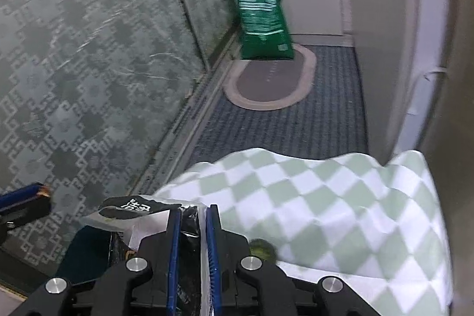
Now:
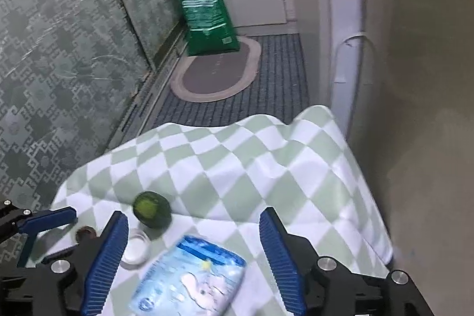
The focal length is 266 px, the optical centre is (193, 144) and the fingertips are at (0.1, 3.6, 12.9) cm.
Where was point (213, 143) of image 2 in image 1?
[314, 181]
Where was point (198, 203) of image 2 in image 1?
[307, 252]
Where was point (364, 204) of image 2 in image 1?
[447, 257]
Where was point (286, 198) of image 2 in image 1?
[391, 253]
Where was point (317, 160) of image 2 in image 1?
[420, 216]
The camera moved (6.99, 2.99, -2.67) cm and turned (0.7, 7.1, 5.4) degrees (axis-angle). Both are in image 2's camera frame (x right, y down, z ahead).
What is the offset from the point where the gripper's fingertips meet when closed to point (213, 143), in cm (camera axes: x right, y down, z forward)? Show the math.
Same point in image 1: (314, 181)
Lens distortion: too large to triangulate
Depth ≈ 27.5 cm
Right of the camera = (x − centre x) × depth ÷ focal length = (213 − 193) × 27.5 ÷ 266 = 2.1 cm
Down from the camera = (y − centre y) × depth ÷ focal length = (143 − 144) × 27.5 ÷ 266 = -0.1 cm
Offset = (right, down, depth) − fingertips = (2.1, -0.1, 27.5) − (0.1, 3.6, 12.9) = (2.0, -3.7, 14.6) cm
Would closing now pinch that exact spot? no
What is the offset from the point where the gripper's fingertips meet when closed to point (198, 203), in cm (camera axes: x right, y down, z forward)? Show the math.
Same point in image 1: (307, 252)
Lens distortion: too large to triangulate
Depth ≈ 21.7 cm
Right of the camera ≈ 0.4 cm
Down from the camera ≈ 5.0 cm
Offset = (right, down, depth) − fingertips = (0.4, 5.0, 21.7) − (0.1, 3.6, 12.9) = (0.3, 1.4, 8.8) cm
Would closing now pinch that exact spot? no
